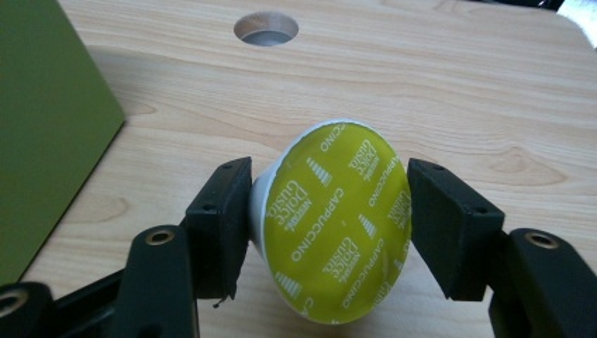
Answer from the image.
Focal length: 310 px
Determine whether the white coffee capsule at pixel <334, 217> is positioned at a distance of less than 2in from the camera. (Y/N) N
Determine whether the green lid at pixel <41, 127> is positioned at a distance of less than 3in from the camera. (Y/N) N
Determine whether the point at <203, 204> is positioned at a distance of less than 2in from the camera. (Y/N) N
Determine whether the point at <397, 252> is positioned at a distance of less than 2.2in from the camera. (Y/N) N
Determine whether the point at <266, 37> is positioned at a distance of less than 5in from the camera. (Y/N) N
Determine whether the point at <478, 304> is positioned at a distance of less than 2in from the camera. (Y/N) N
